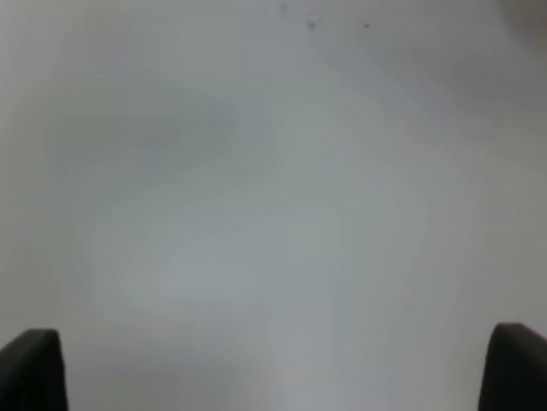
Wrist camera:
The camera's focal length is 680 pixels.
The range from the camera to the spot at pixel (194, 97) is 427 millimeters.
Looking through the camera, the spot at pixel (117, 164) is about 404 millimeters away.
Relative to the camera, the spot at pixel (372, 222) sits at a depth of 393 millimeters.
The distance from the camera to the spot at pixel (229, 38) comes out to 447 millimeters.
Measured from the camera, the spot at pixel (127, 218) is 389 millimeters away.
